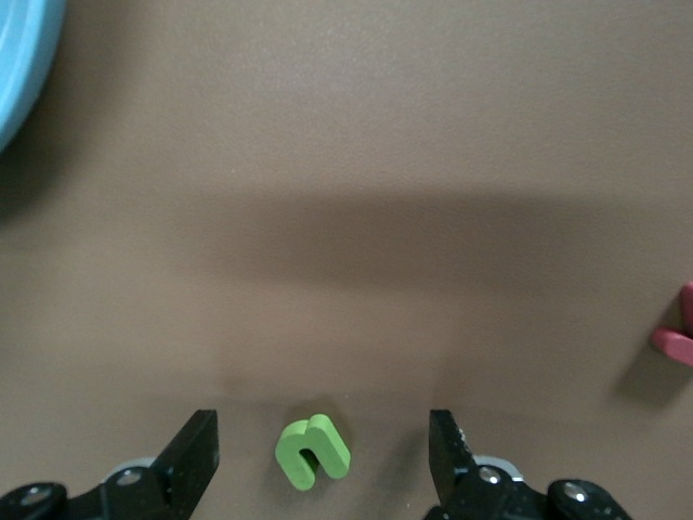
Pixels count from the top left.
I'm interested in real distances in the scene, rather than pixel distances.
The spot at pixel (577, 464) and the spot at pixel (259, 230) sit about 14 centimetres from each other.
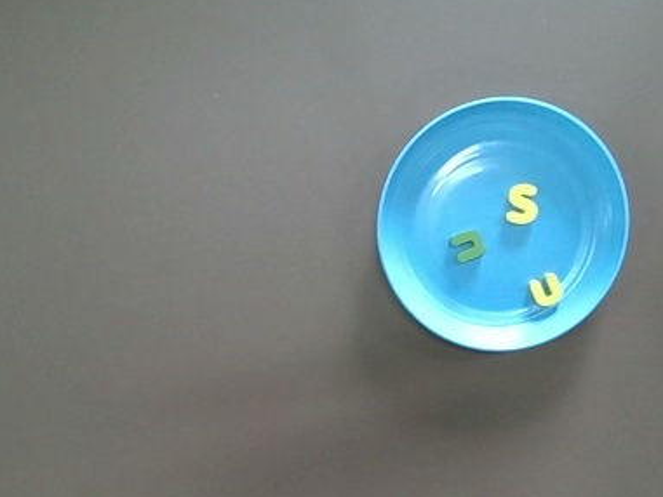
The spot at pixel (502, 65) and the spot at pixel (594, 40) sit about 7 centimetres from each other.
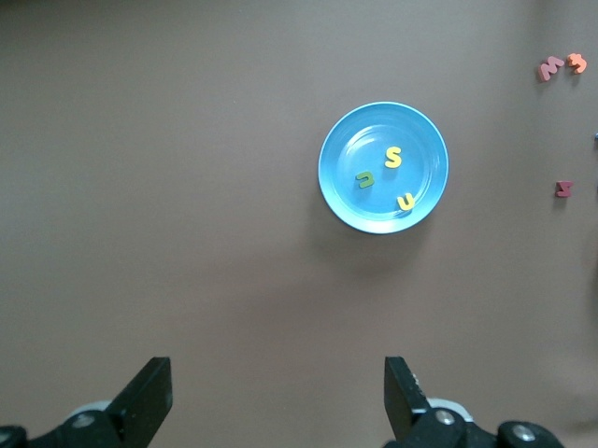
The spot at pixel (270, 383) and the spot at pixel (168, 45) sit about 57 centimetres from each other.
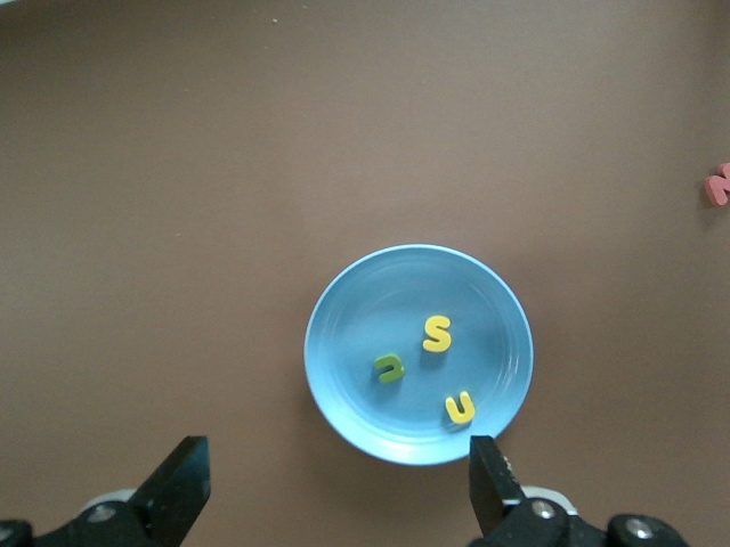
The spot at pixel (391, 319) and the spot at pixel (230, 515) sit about 26 centimetres from each other.
